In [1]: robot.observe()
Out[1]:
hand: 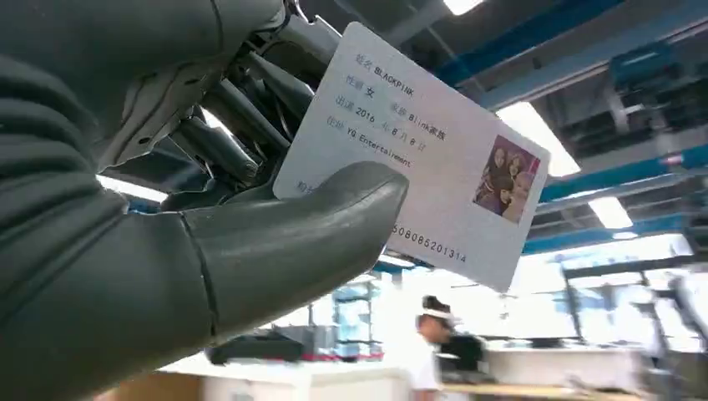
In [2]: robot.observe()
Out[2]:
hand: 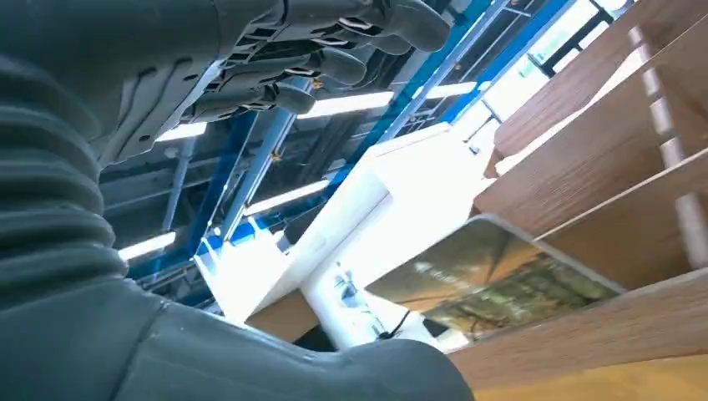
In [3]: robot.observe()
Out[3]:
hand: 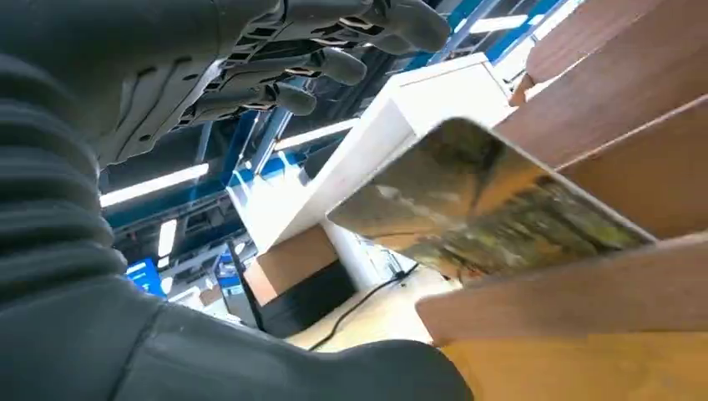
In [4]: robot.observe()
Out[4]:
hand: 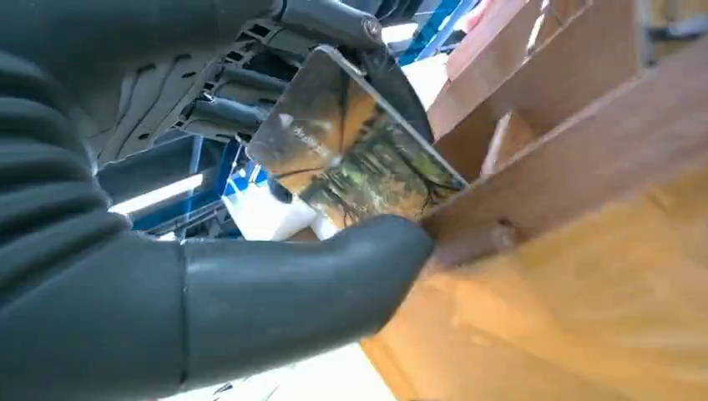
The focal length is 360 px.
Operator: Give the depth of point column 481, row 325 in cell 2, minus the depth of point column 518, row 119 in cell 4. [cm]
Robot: 2.5
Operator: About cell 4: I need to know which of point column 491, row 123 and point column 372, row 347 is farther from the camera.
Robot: point column 372, row 347
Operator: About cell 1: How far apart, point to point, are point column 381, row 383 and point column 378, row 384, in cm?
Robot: 0.6
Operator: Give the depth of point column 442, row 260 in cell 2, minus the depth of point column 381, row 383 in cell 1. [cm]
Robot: -48.1
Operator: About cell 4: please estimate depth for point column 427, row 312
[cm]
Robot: 11.0
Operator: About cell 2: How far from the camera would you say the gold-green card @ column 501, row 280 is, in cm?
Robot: 9.3
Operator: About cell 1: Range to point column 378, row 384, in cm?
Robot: 56.8
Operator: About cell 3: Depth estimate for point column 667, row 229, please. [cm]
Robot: 8.1
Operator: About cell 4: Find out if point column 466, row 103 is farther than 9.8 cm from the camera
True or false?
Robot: True
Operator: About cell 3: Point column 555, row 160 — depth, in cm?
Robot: 15.7
